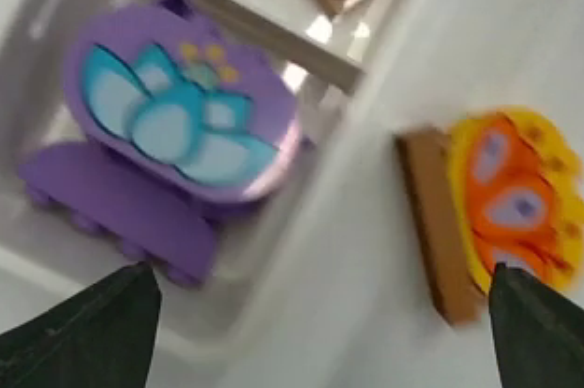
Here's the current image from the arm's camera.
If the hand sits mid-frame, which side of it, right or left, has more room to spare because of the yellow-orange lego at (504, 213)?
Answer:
Left.
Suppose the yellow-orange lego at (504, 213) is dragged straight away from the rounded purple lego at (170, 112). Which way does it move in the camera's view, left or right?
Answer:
Right.
